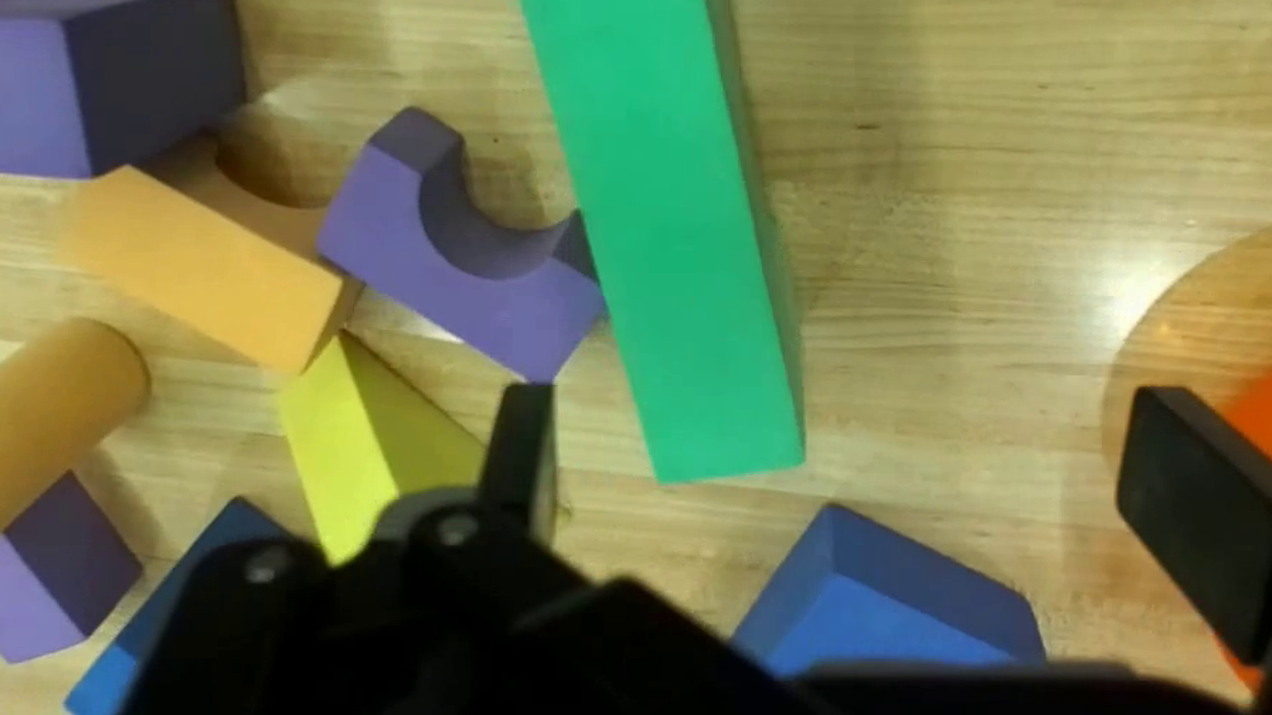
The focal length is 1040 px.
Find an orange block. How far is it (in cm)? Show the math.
Pixel: (191, 245)
Endpoints: (177, 318), (246, 191)
Span in the image = sqrt((246 - 177)^2 + (318 - 191)^2) = 145 px
Actual span ≈ 4.1 cm
Distance = focal length * actual span / span in the image = 1040 * 4.1 / 145 = 29.4 cm
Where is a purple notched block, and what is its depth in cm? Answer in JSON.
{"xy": [41, 585], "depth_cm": 35.0}
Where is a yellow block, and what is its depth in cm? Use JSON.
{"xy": [381, 446], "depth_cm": 31.1}
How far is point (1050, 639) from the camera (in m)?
0.352
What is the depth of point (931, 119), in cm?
28.4
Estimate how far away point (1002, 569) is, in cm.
34.2
